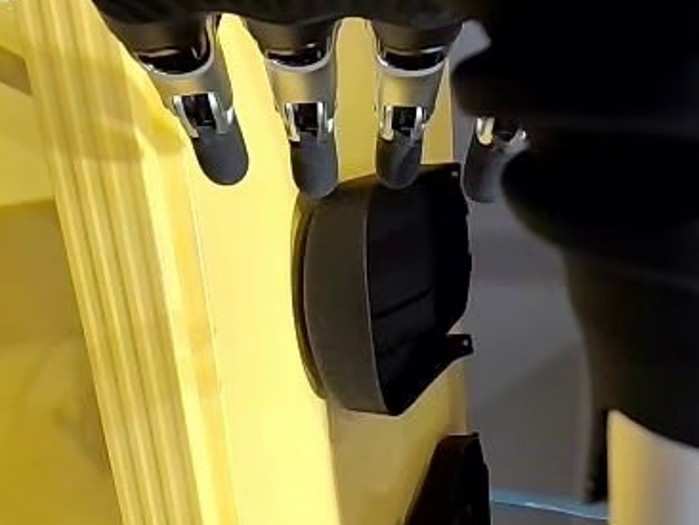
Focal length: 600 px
what depth is the surface at (39, 54) at -> Approximately 19.2 centimetres.
I'd like the distance from the camera to the surface at (640, 415). -> Estimated at 6.0 centimetres.
Tell me if the surface at (65, 195) is nearer to the camera than 9 centimetres. True or false? -> false
